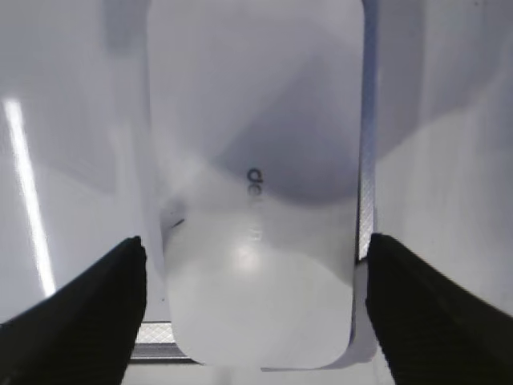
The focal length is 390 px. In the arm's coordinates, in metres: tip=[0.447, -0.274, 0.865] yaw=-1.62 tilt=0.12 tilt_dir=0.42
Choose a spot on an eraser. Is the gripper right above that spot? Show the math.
Eraser: pixel (256, 176)
Spot straight below the gripper: (254, 257)
Offset right in the picture ~ 0.001 m
Offset up in the picture ~ 0.026 m
Picture right, in the arm's axes = (cos(yaw), sin(yaw)) = (cos(-1.62), sin(-1.62)) = (-0.049, -0.999)
Picture up, in the arm's axes = (-sin(yaw), cos(yaw)) = (0.999, -0.049)
Move = offset right * picture right + offset up * picture up = 0.001 * (-0.049, -0.999) + 0.026 * (0.999, -0.049) = (0.026, -0.002) m
Goal = tip + move = (0.447, -0.274) + (0.026, -0.002) = (0.473, -0.276) m
Distance to move = sqrt(0.026**2 + (-0.002)**2) = 0.026 m
Lined up (within 0.02 m)? 0.026 >= 0.02, so no
